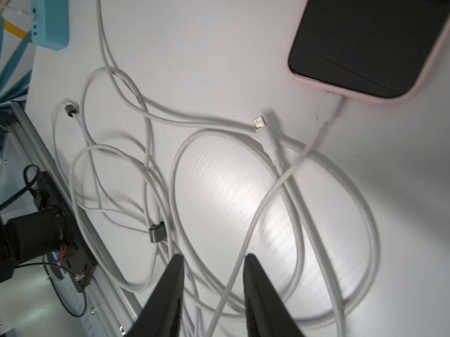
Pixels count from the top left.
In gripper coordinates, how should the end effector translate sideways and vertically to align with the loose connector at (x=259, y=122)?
0.034 m to the right; 0.026 m up
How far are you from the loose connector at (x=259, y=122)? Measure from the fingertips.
Approximately 0.101 m
